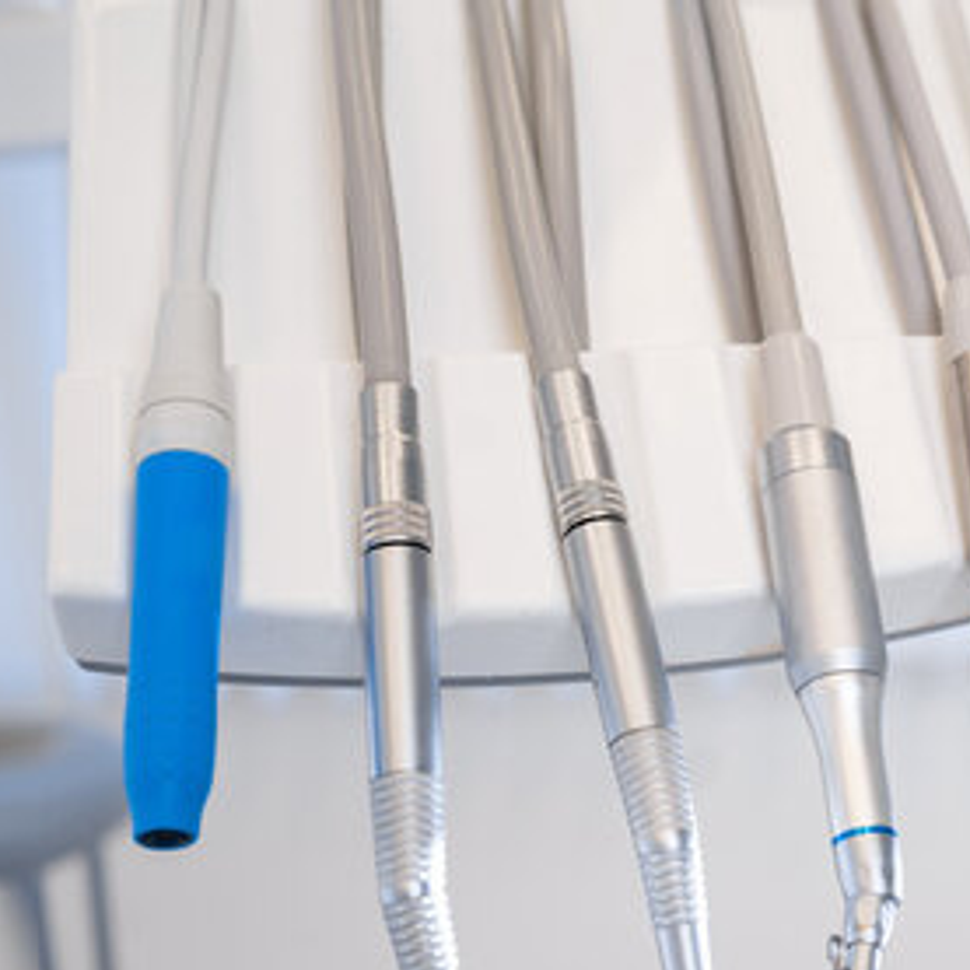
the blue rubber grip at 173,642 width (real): 0.7 inches
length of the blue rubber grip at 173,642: 3.1 inches
